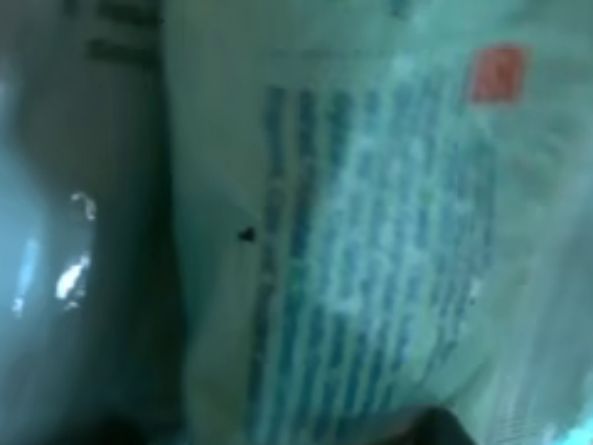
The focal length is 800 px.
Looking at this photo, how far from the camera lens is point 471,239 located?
0.10 m

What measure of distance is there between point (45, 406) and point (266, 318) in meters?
0.03

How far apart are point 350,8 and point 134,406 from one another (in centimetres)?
5.4

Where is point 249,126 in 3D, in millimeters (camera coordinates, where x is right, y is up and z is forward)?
(-5, 10, 81)

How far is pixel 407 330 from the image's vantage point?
93mm

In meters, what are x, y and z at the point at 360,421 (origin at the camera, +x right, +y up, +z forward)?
(0.007, -0.023, 0.094)

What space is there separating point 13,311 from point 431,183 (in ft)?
0.16

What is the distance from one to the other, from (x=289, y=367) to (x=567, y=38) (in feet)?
0.18

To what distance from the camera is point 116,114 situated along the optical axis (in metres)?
0.08

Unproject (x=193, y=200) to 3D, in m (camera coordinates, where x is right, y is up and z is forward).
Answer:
(-0.011, 0.002, 0.084)

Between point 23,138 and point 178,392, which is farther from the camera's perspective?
point 178,392

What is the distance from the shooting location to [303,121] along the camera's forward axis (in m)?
0.08

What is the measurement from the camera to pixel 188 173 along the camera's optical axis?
0.274ft

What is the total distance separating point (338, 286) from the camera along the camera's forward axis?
0.09 meters

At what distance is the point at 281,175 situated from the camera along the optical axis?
82 millimetres

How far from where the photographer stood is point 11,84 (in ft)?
0.25

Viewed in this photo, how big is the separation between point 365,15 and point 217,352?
0.04 m

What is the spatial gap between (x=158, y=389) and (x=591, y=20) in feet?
0.24

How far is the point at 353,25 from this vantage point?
81 millimetres
